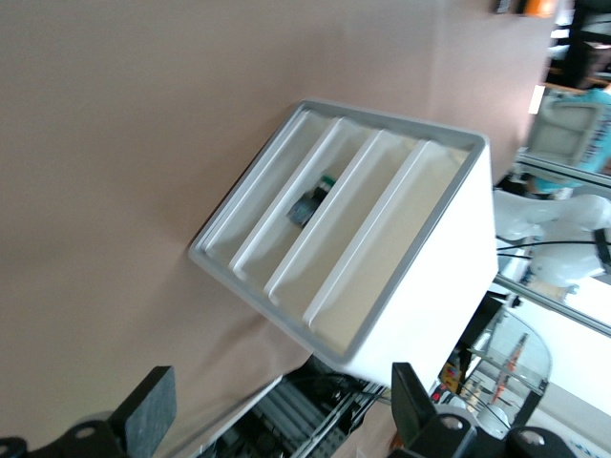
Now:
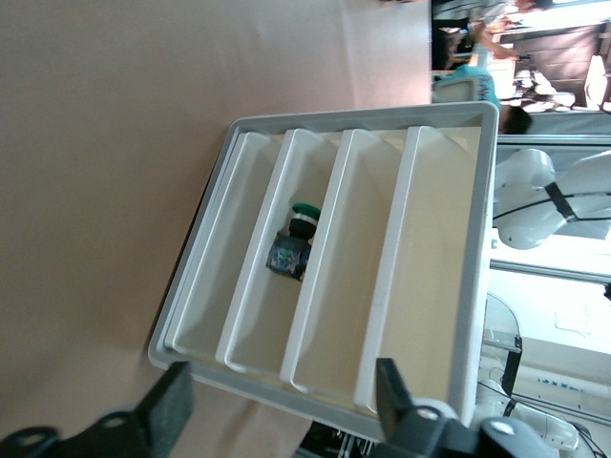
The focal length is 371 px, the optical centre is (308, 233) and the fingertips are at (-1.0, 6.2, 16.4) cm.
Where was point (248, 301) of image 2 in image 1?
[265, 234]
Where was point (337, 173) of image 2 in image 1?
[357, 160]
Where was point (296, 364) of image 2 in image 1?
[277, 283]
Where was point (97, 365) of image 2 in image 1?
[155, 243]
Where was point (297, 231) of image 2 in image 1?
[317, 196]
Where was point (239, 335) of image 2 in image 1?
[251, 255]
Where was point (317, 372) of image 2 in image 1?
[290, 295]
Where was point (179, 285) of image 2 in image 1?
[223, 210]
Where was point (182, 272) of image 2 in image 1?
[228, 201]
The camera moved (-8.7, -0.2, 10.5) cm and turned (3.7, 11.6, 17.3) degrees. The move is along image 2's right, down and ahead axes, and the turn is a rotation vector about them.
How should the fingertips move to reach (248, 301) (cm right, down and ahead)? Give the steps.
Match in image 1: (265, 234)
Lens distortion: small
Without the rotation = (265, 234) rotated by (-3.7, -11.6, -17.3) degrees = (193, 283)
Shift in x = 193 - 248 = -55 px
Pixels from centre = 193 - 308 = -115 px
Depth = (focal length · move right - pixels from centre · move ahead) / shift = (371 · (-8.7) - (-115) · 10.5) / (-55) = (-3227.7 - (-1207.5)) / (-55) = -2020.2 / (-55) = 36.7 cm
Right of the camera = (x - centre x) · depth / focal length = (248 - 308) · 36.7 / 371 = -5.9 cm
Down from the camera = (y - centre y) · depth / focal length = (301 - 233) · 36.7 / 371 = 6.7 cm
From the fingertips = (right, down, depth) - fingertips = (-5.9, 6.7, 36.7) - (-1.0, 6.2, 16.4) = (-4.9, 0.5, 20.3) cm
Is that point where the fingertips would close? no
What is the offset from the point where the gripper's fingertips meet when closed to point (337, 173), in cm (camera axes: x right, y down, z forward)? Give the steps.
Match in image 1: (357, 160)
Lens distortion: small
Without the rotation = (357, 160) rotated by (-3.7, -11.6, -17.3) degrees = (262, 184)
Shift in x = 262 - 337 = -75 px
Pixels from centre = 262 - 308 = -46 px
Depth = (focal length · move right - pixels from centre · move ahead) / shift = (371 · (-8.7) - (-46) · 10.5) / (-75) = (-3227.7 - (-483)) / (-75) = -2744.7 / (-75) = 36.6 cm
Right of the camera = (x - centre x) · depth / focal length = (337 - 308) · 36.6 / 371 = 2.9 cm
Down from the camera = (y - centre y) · depth / focal length = (173 - 233) · 36.6 / 371 = -5.9 cm
From the fingertips = (right, down, depth) - fingertips = (2.9, -5.9, 36.6) - (-1.0, 6.2, 16.4) = (3.9, -12.1, 20.2) cm
Is that point where the fingertips would close? no
